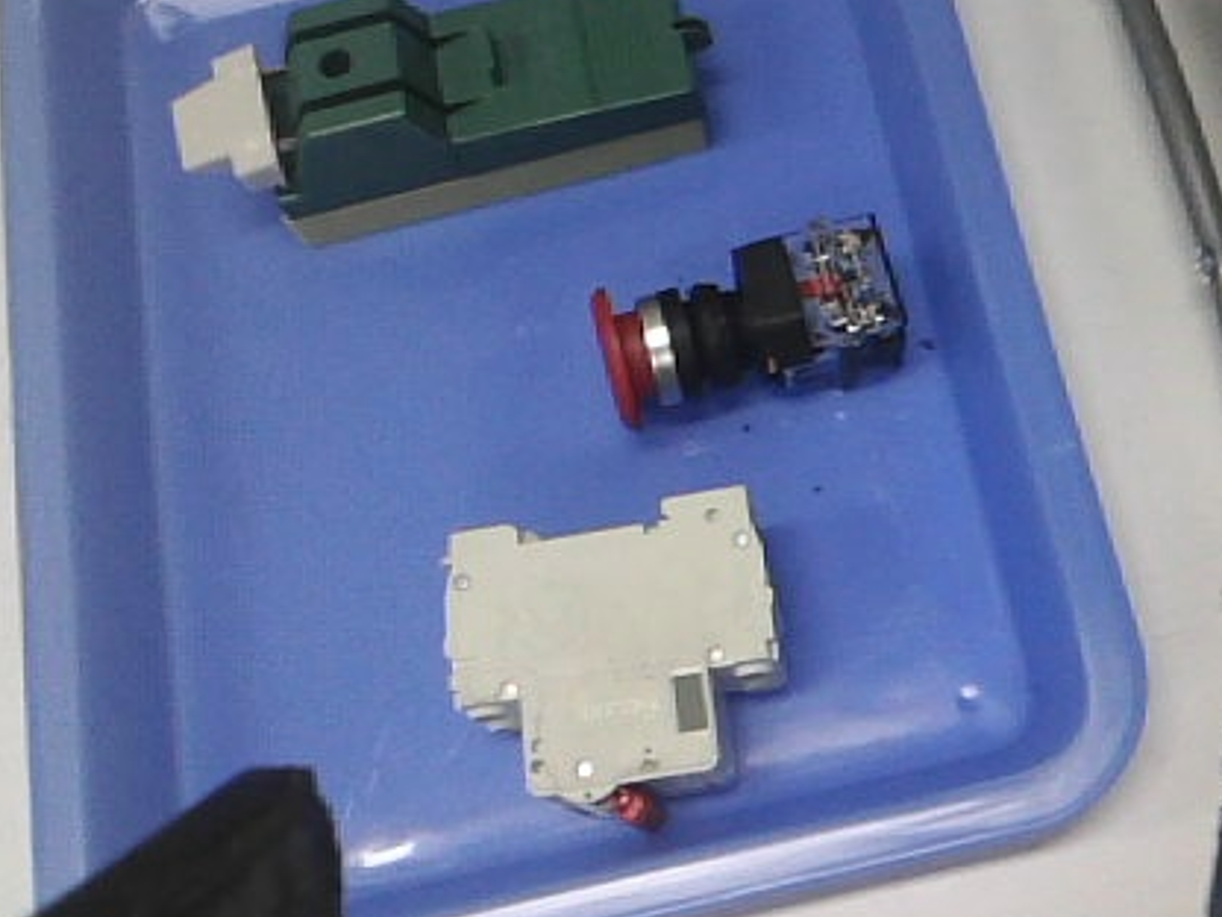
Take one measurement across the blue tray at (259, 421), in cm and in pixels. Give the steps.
True size ≈ 26.5 cm
Edges: (20, 444), (1064, 399)
Size in pixels = √((1064 - 20)² + (444 - 399)²) = 1045 px
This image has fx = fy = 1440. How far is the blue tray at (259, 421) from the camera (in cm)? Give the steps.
Distance = focal length × true size / size in pixels = 1440 × 26.5 / 1045 = 36.5 cm
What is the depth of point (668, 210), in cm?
40.5
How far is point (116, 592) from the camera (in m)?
0.370
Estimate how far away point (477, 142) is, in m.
0.384
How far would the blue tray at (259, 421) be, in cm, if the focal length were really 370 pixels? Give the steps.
Distance = focal length × true size / size in pixels = 370 × 26.5 / 1045 = 9.4 cm
